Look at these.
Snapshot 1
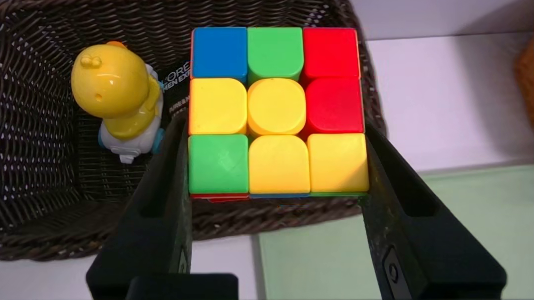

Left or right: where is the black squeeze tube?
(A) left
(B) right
(A)
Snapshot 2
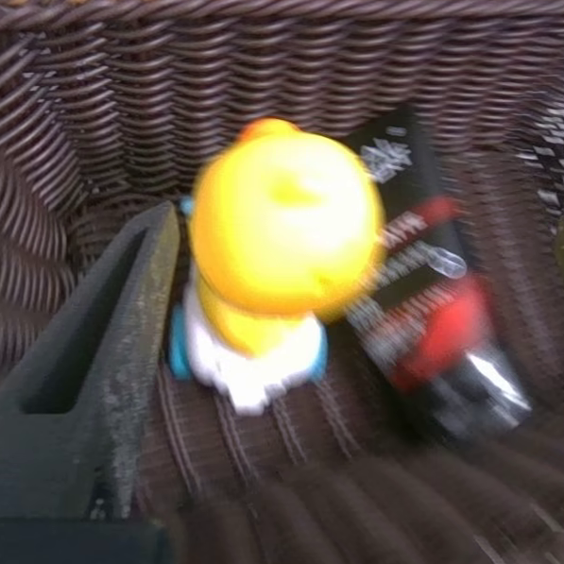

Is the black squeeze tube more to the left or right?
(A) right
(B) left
(A)
